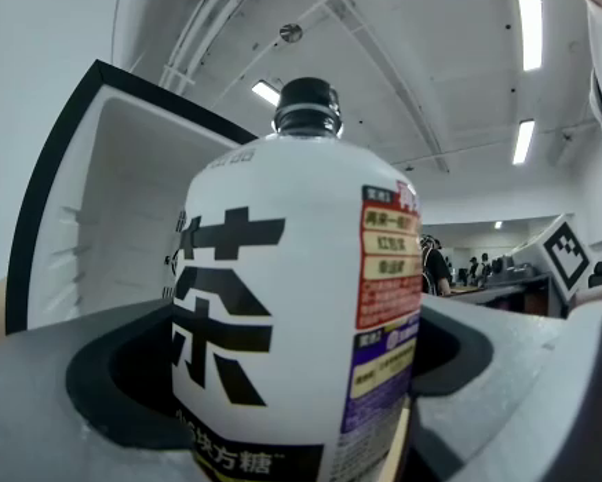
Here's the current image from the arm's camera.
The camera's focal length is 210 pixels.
In this image, the depth of the drink bottle @ [295, 260] is roughly 0.06 m.
The camera is separated from the surface at [380, 152] by 4.05 m.
The actual distance between the fridge @ [119, 212] and the surface at [211, 69] is close to 3.67 m.
The depth of the fridge @ [119, 212] is 0.28 m.
The surface at [360, 117] sits 3.19 m from the camera.
The depth of the surface at [211, 69] exceeds that of the surface at [117, 156] by 2.27 m.
